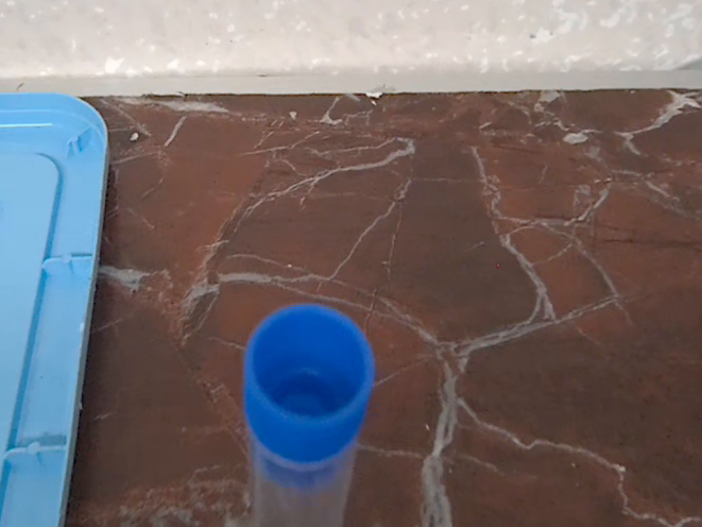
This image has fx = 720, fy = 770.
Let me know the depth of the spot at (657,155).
~36.1 centimeters

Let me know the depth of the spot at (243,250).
~30.8 centimeters

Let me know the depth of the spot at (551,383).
~28.3 centimeters

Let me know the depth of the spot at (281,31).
~39.3 centimeters

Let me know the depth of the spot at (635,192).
~34.4 centimeters

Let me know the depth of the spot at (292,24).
~39.1 centimeters

